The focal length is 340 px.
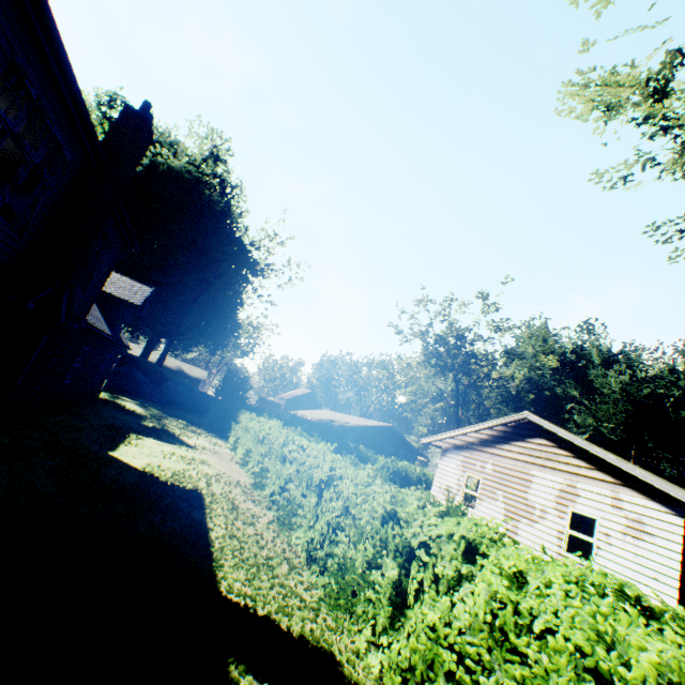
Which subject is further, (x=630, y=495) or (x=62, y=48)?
(x=630, y=495)

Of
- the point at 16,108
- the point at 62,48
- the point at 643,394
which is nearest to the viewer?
the point at 62,48

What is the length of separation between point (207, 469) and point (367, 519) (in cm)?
892

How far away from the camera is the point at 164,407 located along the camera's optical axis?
29.2m

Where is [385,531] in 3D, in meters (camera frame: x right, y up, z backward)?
(0.76, -3.33, -6.03)

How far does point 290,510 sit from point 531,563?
6425 mm

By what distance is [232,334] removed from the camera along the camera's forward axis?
66.8 meters

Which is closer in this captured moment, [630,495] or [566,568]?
[566,568]

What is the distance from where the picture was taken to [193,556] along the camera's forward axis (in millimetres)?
6219

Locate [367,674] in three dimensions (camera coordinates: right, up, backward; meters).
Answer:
(0.35, -4.58, -4.72)

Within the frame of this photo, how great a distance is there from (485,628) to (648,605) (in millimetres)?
1864

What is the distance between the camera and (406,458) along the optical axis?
4044cm

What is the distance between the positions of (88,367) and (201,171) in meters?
31.1

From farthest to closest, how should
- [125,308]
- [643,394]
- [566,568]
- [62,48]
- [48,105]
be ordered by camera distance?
[643,394] > [125,308] > [48,105] > [62,48] > [566,568]

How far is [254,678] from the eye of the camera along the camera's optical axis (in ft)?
13.2

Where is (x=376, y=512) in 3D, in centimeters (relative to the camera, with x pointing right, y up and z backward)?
(62, -310, -626)

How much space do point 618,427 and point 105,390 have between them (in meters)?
68.6

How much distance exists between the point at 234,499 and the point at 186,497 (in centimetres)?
166

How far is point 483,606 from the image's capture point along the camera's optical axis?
3.62 meters

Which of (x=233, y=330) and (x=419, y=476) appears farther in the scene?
(x=233, y=330)

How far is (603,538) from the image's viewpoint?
11117 millimetres

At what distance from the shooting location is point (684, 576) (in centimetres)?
946

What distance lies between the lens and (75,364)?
14125mm
